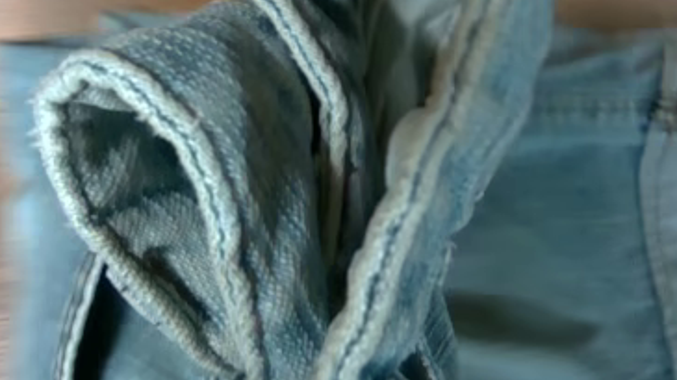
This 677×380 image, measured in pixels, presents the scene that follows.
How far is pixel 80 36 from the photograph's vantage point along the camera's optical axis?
0.246 meters

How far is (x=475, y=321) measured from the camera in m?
0.302

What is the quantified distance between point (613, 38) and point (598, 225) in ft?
0.300

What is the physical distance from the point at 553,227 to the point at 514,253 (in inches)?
0.91

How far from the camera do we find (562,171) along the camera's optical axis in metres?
0.290

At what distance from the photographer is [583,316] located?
30.9cm

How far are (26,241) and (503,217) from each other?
0.218 m

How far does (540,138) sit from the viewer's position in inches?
11.10

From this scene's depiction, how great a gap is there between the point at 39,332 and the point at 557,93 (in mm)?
261

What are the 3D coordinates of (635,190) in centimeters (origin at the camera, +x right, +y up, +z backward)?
(14.7, 0.0, -29.7)

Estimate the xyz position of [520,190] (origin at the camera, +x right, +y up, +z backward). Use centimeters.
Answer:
(8.7, 0.0, -28.9)

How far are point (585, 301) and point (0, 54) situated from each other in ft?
0.964

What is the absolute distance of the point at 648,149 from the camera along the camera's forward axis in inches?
11.43

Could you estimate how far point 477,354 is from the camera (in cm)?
30.5

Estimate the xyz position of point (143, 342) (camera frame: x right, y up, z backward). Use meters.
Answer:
(-0.090, -0.070, -0.281)

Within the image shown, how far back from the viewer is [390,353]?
0.085m

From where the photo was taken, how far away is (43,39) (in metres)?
0.244

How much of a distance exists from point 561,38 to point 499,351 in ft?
0.509
